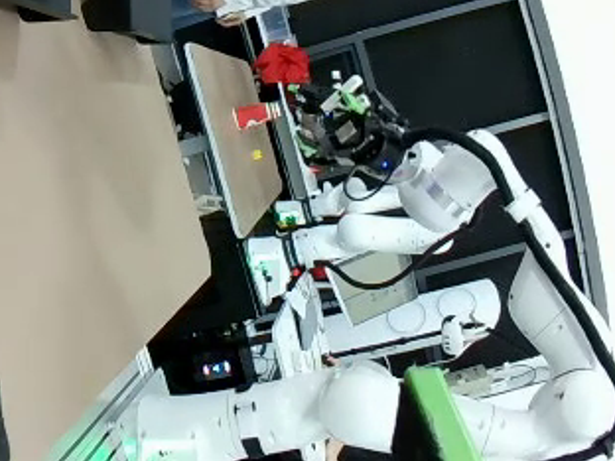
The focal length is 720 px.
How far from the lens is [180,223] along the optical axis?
1089 millimetres

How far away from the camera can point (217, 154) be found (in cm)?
203.5

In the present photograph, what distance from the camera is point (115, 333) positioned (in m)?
0.748

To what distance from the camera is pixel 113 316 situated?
2.488 ft

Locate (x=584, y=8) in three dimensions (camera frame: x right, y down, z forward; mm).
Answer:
(1761, -1341, 4101)

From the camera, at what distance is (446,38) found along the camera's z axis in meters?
4.492

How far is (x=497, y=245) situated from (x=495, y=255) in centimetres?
6.6

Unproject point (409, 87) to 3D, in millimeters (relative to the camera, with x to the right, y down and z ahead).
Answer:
(678, -926, 4605)

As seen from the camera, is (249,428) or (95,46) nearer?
(95,46)

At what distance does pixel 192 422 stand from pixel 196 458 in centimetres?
5.4

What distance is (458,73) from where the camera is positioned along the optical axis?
14.868 ft

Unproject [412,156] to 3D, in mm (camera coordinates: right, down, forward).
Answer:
(169, -115, 1125)

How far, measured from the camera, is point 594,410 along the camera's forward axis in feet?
3.042

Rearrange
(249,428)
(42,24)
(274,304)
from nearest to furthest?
(42,24) → (249,428) → (274,304)

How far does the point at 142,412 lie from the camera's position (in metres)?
1.049

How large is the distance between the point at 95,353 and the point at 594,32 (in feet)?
13.797

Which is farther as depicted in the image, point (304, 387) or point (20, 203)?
point (304, 387)

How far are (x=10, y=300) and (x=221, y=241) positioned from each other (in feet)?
4.972

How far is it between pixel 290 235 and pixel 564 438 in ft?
4.592

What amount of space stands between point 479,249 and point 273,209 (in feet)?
7.378

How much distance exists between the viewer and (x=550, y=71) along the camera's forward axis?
428.0 cm

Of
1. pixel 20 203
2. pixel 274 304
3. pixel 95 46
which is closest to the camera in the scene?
pixel 20 203
